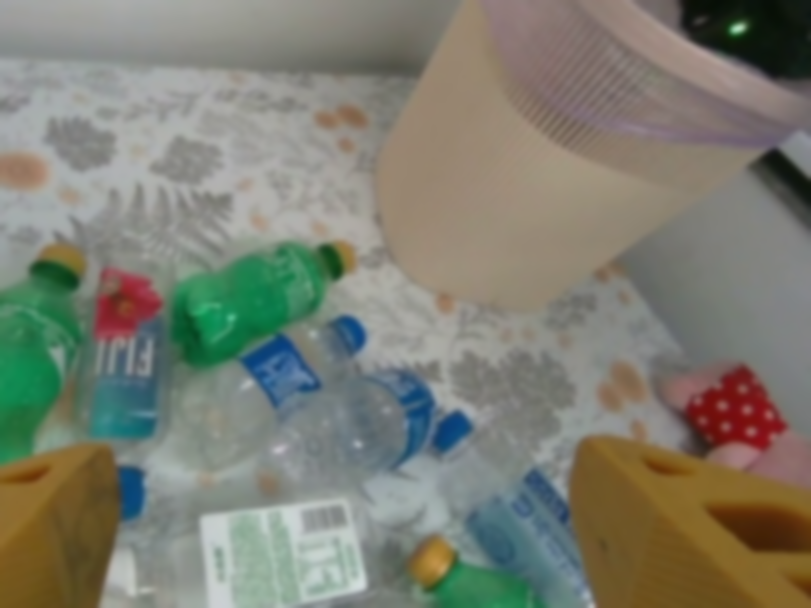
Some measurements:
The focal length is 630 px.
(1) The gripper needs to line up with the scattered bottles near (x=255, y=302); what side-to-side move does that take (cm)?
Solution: left 5.7 cm
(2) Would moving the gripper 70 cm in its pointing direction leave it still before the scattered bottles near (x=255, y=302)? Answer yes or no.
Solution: no
